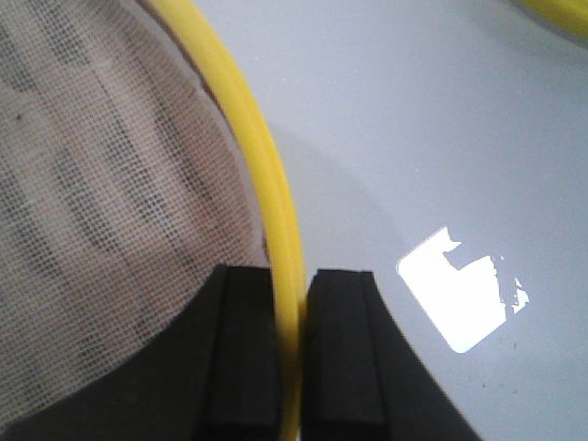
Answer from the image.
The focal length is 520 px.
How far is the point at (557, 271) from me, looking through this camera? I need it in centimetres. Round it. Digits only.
26
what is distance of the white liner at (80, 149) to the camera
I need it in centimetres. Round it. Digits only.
15
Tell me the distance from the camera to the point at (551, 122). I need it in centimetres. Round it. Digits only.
26
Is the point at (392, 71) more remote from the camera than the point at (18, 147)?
yes
